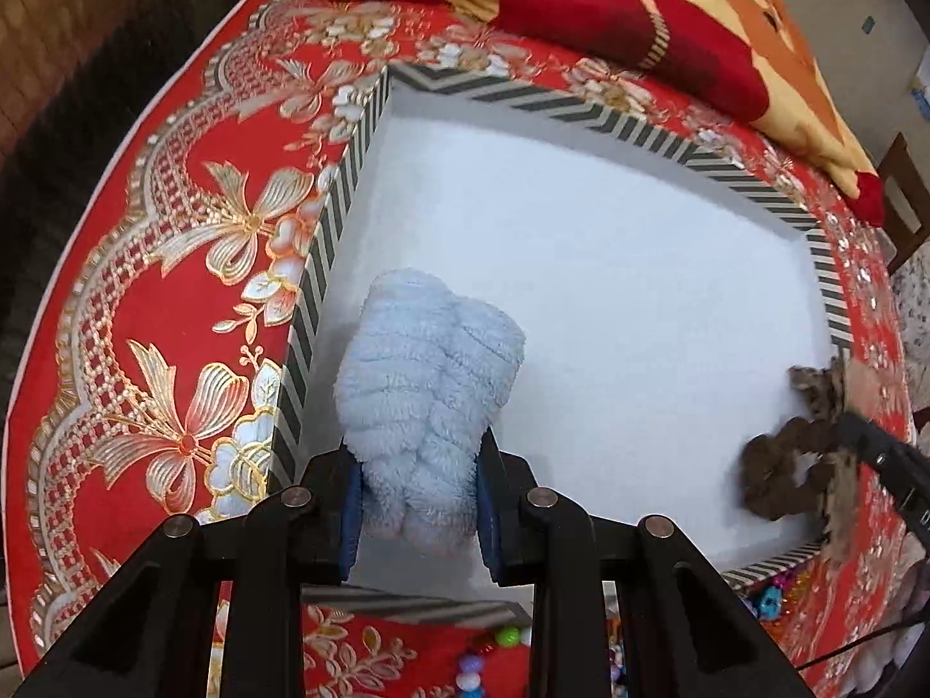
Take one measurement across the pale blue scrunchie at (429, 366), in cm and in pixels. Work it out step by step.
Actual size: about 4.2 cm
Edge pixels: (335, 387), (485, 429)
Apparent size = sqrt((485 - 335)^2 + (429 - 387)^2) = 156 px
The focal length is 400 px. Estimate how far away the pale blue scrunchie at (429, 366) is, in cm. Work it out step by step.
Depth = focal length * actual size / apparent size = 400 * 4.2 / 156 = 10.8 cm
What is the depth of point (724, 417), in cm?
15.4
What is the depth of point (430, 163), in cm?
18.4
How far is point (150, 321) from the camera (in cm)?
15.3
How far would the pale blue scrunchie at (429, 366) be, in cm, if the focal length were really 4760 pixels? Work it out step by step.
Depth = focal length * actual size / apparent size = 4760 * 4.2 / 156 = 128.2 cm
